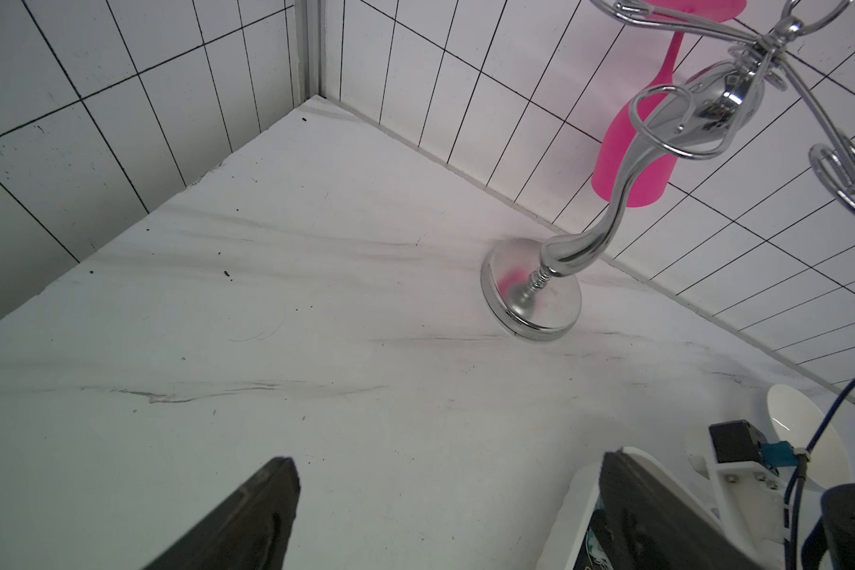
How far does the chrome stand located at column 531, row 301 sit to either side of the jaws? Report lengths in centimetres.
right: 12.1cm
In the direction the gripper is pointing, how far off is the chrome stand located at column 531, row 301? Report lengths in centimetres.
30.1cm
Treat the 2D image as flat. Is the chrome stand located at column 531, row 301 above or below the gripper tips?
above
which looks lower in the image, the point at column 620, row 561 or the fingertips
the point at column 620, row 561
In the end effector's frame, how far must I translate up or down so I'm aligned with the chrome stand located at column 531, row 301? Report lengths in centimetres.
down: 11.6cm
